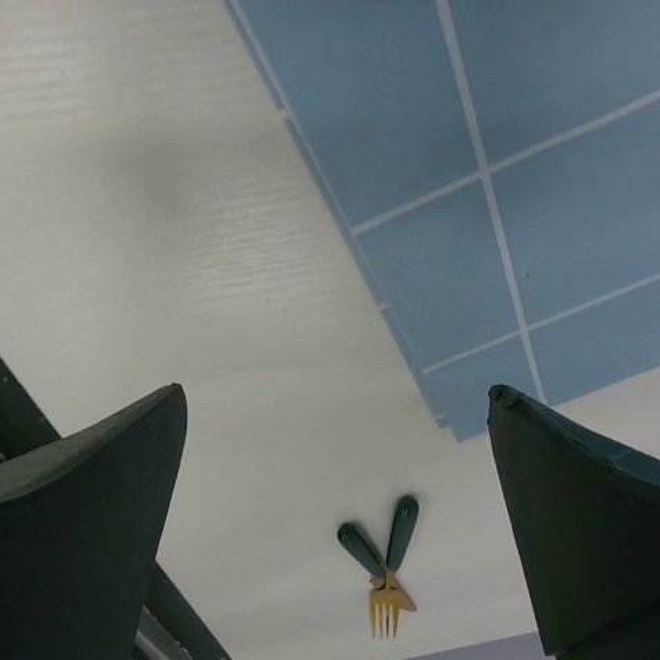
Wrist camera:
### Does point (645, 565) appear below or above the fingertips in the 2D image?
Below

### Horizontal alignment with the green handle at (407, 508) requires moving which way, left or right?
Right

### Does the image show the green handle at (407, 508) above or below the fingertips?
Below

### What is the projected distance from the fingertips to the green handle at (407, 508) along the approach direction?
About 1.4 inches

